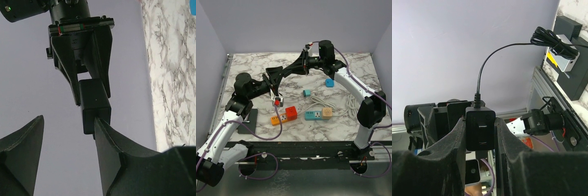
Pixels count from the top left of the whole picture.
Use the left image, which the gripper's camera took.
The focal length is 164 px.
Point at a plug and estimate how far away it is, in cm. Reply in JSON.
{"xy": [95, 104], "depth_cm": 14.5}
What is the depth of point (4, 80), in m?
0.636
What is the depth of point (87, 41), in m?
0.210
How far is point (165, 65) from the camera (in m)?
0.571
